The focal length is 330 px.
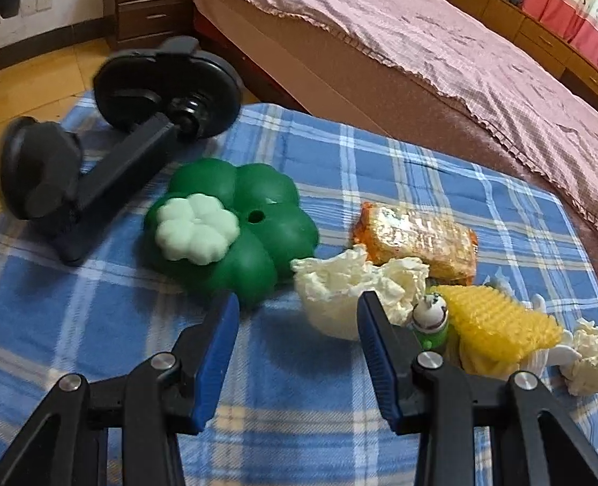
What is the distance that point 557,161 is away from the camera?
1.876 feet

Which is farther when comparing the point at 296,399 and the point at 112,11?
the point at 112,11

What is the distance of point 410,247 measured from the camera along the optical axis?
0.642 feet

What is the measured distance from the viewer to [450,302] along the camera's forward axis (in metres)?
0.163

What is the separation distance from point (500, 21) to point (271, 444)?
3.315 m

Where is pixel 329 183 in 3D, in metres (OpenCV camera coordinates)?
(0.023, -0.044, 0.239)

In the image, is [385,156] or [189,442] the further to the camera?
[385,156]

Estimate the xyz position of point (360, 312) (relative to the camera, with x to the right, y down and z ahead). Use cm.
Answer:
(2.2, 2.5, 11.6)

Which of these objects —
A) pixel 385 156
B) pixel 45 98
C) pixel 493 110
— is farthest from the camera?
pixel 45 98

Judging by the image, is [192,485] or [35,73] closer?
[192,485]

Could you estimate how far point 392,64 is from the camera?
0.728 metres

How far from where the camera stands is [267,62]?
1.052 meters

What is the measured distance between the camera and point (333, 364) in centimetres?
16.4

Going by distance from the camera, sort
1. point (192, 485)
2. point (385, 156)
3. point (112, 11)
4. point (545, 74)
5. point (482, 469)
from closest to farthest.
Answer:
1. point (192, 485)
2. point (482, 469)
3. point (385, 156)
4. point (112, 11)
5. point (545, 74)

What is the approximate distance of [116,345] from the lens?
0.458ft

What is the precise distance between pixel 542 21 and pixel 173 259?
11.092 ft

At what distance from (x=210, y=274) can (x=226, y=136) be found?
0.134 metres

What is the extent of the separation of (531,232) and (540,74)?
1.640 meters

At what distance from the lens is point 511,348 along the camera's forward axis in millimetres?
122

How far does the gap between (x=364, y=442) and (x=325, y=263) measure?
0.310 feet

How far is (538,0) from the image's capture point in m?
1.732

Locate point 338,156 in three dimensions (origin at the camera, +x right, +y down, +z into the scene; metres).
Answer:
(0.032, -0.070, 0.260)

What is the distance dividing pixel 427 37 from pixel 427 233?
0.896m
